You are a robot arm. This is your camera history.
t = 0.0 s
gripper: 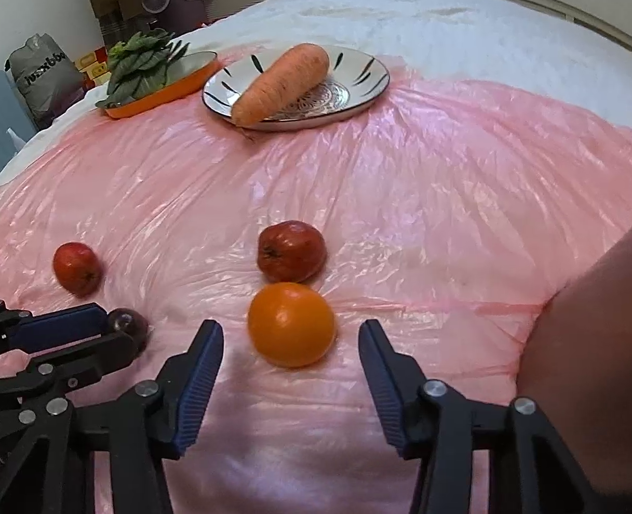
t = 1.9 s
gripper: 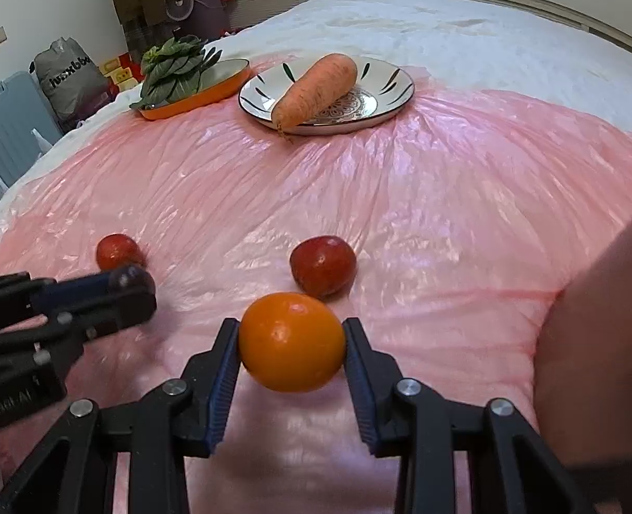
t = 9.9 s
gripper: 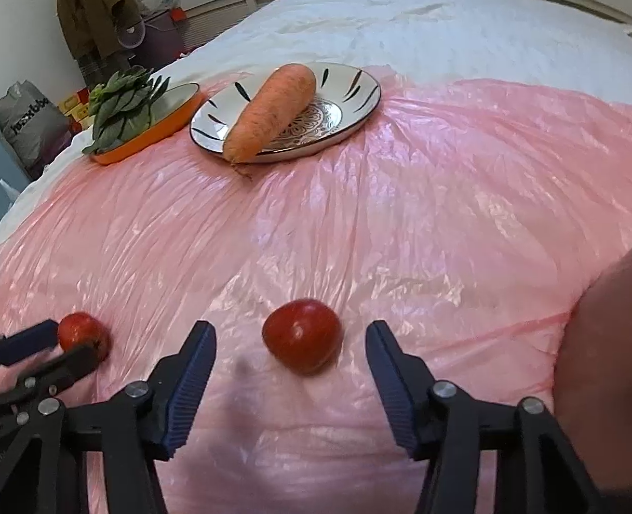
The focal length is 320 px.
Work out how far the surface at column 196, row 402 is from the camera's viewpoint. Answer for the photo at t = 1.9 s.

7.2 cm.

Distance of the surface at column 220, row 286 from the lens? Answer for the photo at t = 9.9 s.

17.1 cm.

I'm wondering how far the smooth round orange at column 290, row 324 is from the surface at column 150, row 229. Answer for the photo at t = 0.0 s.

12.1 cm.

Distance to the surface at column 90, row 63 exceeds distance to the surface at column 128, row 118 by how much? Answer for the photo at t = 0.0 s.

85.3 cm.

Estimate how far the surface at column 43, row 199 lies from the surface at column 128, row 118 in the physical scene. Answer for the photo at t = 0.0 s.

13.0 cm.

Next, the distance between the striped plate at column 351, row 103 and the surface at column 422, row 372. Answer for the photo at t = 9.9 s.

26.6 cm.

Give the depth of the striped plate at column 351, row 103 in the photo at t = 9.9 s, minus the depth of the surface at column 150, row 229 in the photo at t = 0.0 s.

9.8 cm.

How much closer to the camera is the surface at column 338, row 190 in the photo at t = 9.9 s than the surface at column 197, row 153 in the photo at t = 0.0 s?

3.1 cm.

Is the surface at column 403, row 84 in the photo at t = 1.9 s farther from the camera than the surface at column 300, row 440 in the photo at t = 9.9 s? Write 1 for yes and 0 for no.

1

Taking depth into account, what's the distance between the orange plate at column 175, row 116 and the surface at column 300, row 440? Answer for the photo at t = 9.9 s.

33.2 cm.

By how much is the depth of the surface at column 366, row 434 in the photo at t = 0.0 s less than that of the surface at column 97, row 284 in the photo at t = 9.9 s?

6.8 cm.

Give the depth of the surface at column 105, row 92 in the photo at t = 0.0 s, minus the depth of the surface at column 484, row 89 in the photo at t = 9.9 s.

15.9 cm.

